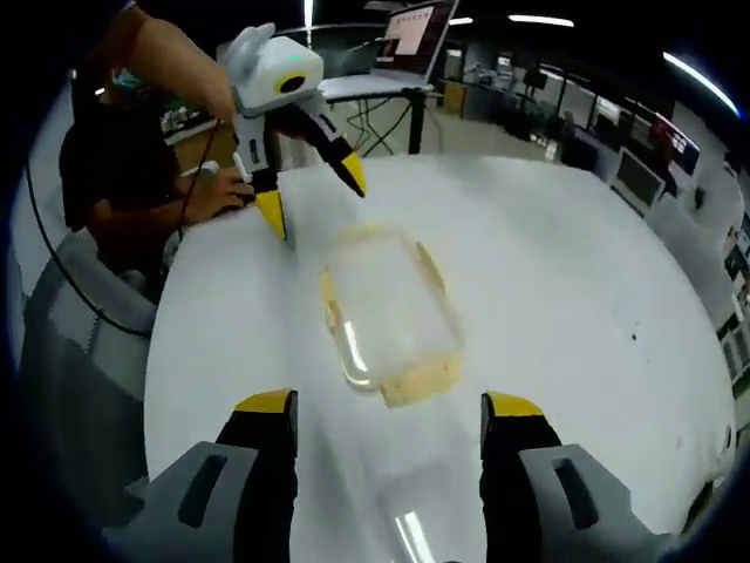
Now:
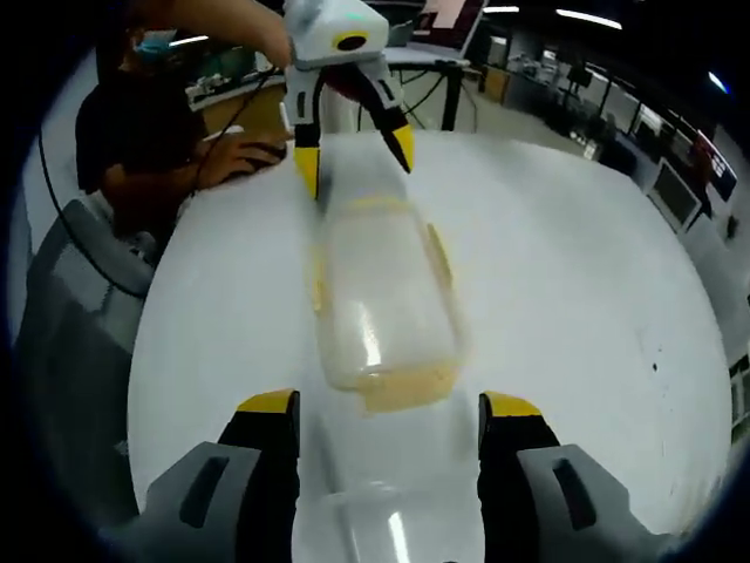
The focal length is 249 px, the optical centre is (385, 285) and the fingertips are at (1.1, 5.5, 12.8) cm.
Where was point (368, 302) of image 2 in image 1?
[372, 314]
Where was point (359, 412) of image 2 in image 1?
[379, 409]
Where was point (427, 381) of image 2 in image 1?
[436, 374]
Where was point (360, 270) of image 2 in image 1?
[360, 288]
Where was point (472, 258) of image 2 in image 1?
[457, 268]
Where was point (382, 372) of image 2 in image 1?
[396, 371]
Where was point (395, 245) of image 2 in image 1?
[388, 264]
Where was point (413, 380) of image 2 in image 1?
[423, 374]
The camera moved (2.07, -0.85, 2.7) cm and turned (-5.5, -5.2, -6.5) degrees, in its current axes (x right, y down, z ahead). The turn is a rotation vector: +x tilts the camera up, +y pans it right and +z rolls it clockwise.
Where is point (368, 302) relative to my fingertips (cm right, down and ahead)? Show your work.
Match in image 1: (372, 314)
Lens distortion: small
Without the rotation = (372, 314) rotated by (5.5, 5.2, 6.5) degrees = (393, 290)
Parallax in x = 393 − 368 = 25 px
Pixels from centre = 393 − 385 = 8 px
Depth = (focal length × move right − pixels from centre × move ahead) ÷ parallax = (249 × 2.07 − 8 × 2.7) ÷ 25 = (515.43 − 21.6) ÷ 25 = 493.83 ÷ 25 = 19.8 cm
Right of the camera = (x − centre x) × depth ÷ focal length = (368 − 385) × 19.8 ÷ 249 = -1.4 cm
Down from the camera = (y − centre y) × depth ÷ focal length = (302 − 285) × 19.8 ÷ 249 = 1.4 cm
From the fingertips = (right, down, depth) − fingertips = (-1.4, 1.4, 19.8) − (1.1, 5.5, 12.8) = (-2.5, -4.1, 7.0) cm
Between the fingers? no
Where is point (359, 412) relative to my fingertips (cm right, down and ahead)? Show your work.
Match in image 1: (379, 409)
Lens distortion: small
Without the rotation = (379, 409) rotated by (5.5, 5.2, 6.5) degrees = (389, 380)
Parallax in y = 380 − 412 = -32 px
Pixels from centre = 380 − 285 = 95 px
Depth = (focal length × move down − pixels from centre × move ahead) ÷ parallax = (249 × (-0.85) − 95 × 2.7) ÷ (-32) = (-211.65 − 256.5) ÷ (-32) = -468.15 ÷ (-32) = 14.6 cm
Right of the camera ≈ -1.7 cm
Down from the camera ≈ 8.2 cm
From the fingertips = (right, down, depth) − fingertips = (-1.7, 8.2, 14.6) − (1.1, 5.5, 12.8) = (-2.8, 2.7, 1.8) cm
Between the fingers? no
